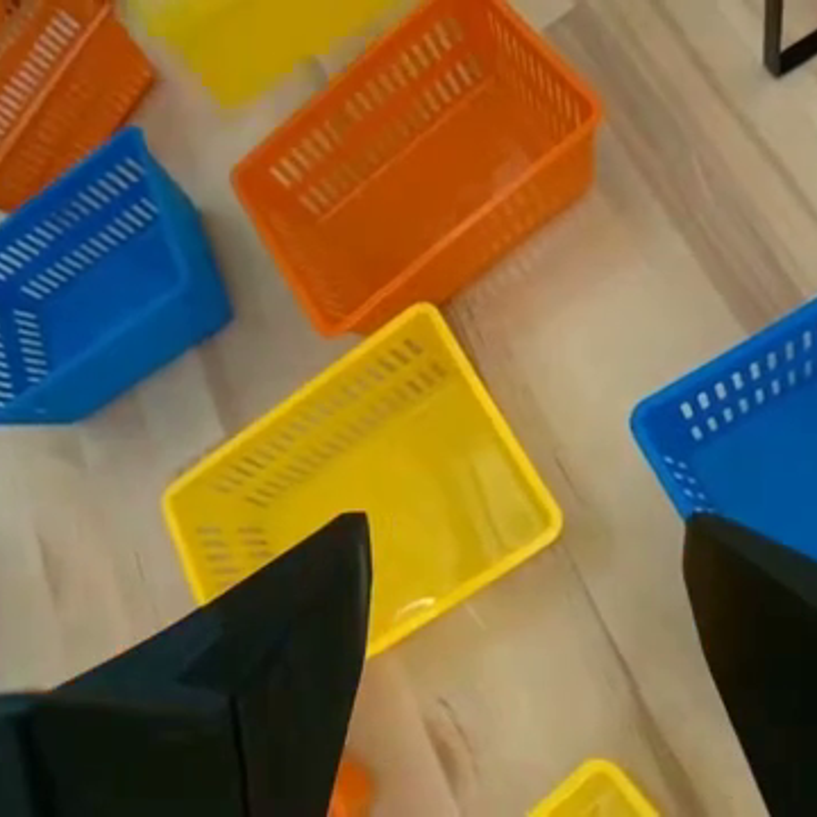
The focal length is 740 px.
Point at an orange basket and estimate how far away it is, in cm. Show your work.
Location: (432, 157)
Opposite edges: (346, 72), (493, 260)
Apparent size = sqrt((493 - 346)**2 + (260 - 72)**2) = 239 px
Actual size ~ 11.5 cm
Distance from the camera = focal length * actual size / apparent size = 740 * 11.5 / 239 = 35.6 cm
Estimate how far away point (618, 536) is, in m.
0.32
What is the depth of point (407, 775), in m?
0.32
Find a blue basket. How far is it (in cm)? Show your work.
Location: (82, 291)
Opposite edges: (13, 214), (128, 386)
Apparent size = sqrt((128 - 13)**2 + (386 - 214)**2) = 207 px
Actual size ~ 11.9 cm
Distance from the camera = focal length * actual size / apparent size = 740 * 11.9 / 207 = 42.5 cm
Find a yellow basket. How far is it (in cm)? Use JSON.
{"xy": [386, 443], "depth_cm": 35.8}
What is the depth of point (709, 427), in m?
0.30
